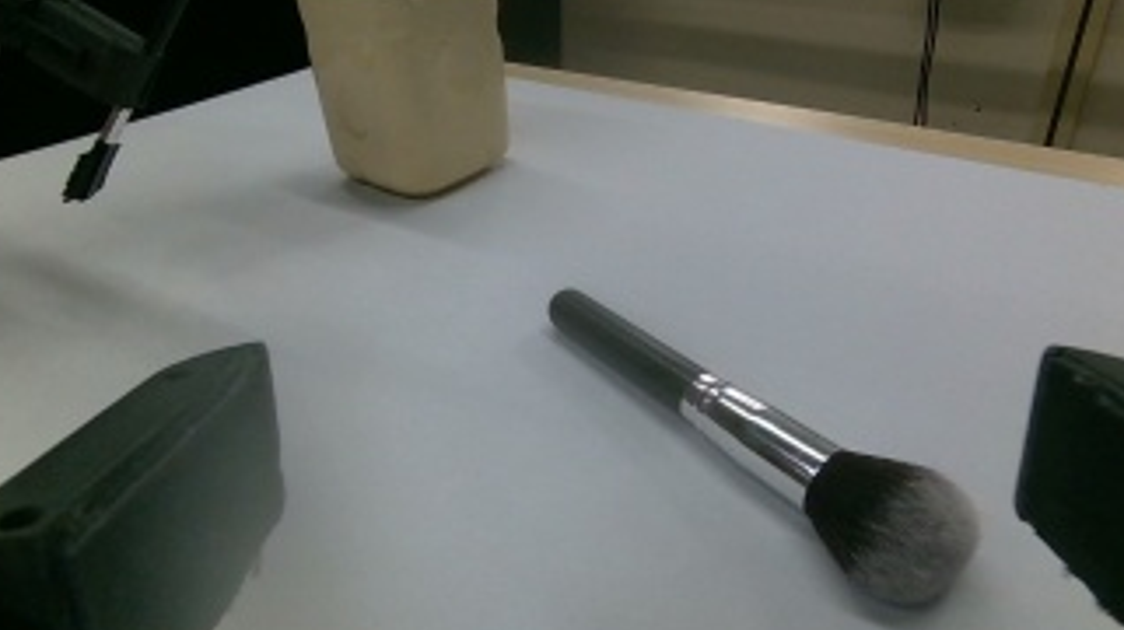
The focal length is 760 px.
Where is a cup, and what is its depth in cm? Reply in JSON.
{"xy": [393, 12], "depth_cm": 35.2}
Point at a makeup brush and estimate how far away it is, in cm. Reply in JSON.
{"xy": [891, 512], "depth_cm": 17.9}
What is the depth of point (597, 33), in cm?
170.8
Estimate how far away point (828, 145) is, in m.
0.44
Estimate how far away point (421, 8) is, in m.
0.36
